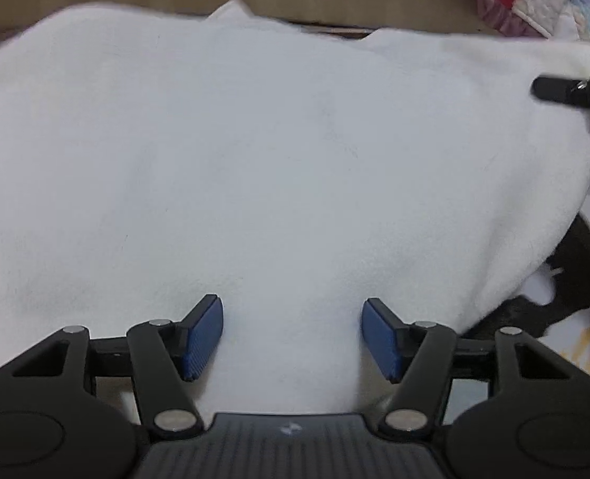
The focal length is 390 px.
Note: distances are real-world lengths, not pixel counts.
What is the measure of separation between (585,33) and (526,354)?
0.738m

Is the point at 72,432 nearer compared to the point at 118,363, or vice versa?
the point at 72,432

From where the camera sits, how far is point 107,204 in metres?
0.161

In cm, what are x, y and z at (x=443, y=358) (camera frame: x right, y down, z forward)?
(3.4, 2.8, 8.4)

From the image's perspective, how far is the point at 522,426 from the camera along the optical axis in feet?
0.183

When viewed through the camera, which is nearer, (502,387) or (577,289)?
(502,387)

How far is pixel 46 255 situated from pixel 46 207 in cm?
2.7

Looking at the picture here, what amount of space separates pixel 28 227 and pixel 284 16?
42.3cm

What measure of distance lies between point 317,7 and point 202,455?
51.4 cm

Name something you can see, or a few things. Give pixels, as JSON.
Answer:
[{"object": "white fleece garment", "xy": [231, 164]}]

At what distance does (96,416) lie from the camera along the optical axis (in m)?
0.059

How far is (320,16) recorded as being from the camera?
1.493 ft

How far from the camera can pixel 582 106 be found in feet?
0.620

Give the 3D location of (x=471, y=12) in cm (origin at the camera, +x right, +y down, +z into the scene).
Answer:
(28.2, -35.3, 50.0)

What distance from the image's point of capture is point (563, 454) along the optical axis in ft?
0.153

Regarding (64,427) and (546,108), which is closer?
(64,427)

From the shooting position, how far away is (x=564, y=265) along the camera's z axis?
0.288 meters

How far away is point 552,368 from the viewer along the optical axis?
0.073 meters
